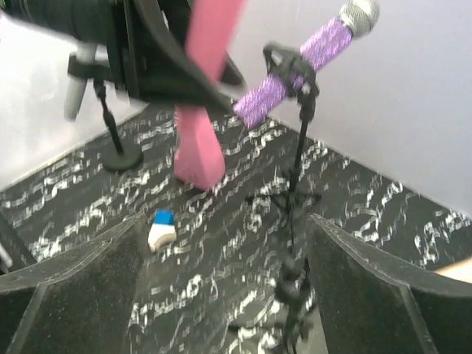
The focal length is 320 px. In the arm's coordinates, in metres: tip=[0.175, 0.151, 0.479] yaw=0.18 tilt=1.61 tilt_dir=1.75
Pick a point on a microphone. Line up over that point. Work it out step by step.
Microphone: pixel (357, 17)
Where the gripper would land: below the image
Offset right in the image ≈ 0.167 m
Offset up in the image ≈ 0.345 m
Image right, in the arm's axes = (cos(yaw), sin(yaw)) = (cos(0.18), sin(0.18)) = (0.984, 0.179)
Image up, in the arm's axes = (-sin(yaw), cos(yaw)) = (-0.179, 0.984)
Move = offset right × image right + offset up × image up = 0.167 × (0.984, 0.179) + 0.345 × (-0.179, 0.984) = (0.103, 0.369) m
Target = tip + move = (0.175, 0.151) + (0.103, 0.369) = (0.278, 0.520) m
Distance to move = √(0.103² + 0.369²) = 0.383 m
Lined up to begin with (within 0.02 m)? 0.383 ≥ 0.02, so no
